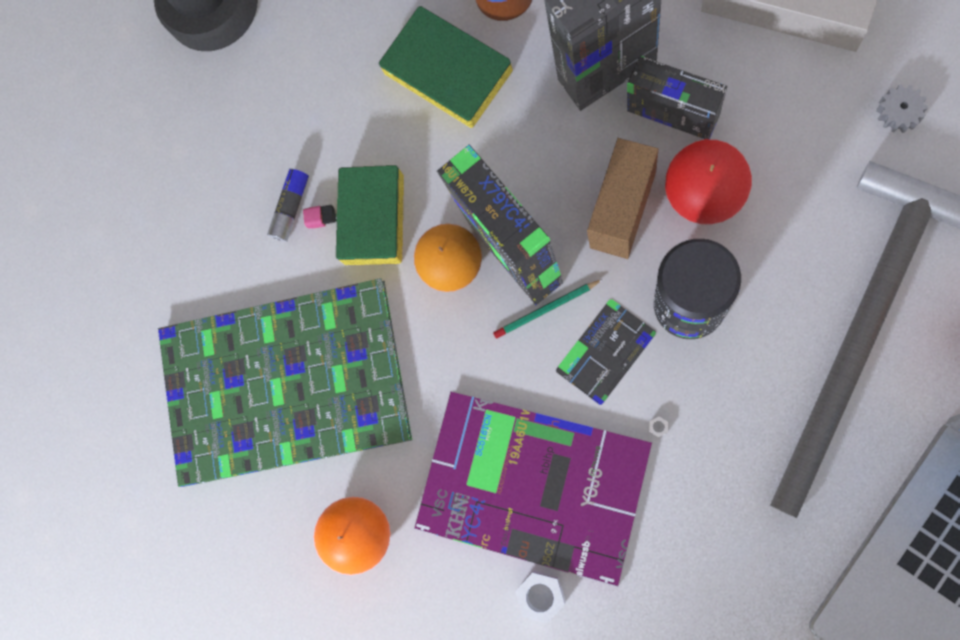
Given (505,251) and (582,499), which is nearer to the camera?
(505,251)

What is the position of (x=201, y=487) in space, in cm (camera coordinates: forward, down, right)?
(92.3, 16.1, -26.8)

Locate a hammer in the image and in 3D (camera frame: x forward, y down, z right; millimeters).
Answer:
[865,320], at (832, 0, 335)

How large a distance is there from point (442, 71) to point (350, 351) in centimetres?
28.6

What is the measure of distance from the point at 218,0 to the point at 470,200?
0.40 m

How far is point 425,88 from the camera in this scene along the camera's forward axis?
0.93m

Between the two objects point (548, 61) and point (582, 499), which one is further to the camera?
point (548, 61)

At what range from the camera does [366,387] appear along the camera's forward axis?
90.1 centimetres

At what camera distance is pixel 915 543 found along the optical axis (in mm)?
808

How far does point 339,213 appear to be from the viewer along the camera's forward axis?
917 millimetres

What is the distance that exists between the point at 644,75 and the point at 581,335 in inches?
9.49

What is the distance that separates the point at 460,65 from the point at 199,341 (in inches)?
14.54

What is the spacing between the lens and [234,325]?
3.055 feet

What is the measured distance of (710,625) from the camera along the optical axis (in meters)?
0.83

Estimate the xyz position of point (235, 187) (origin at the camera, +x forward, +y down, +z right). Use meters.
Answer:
(0.970, -0.134, -0.248)

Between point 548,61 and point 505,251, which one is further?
point 548,61

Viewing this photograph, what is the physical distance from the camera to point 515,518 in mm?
864

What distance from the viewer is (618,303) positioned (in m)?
0.89

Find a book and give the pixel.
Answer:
[534,487]
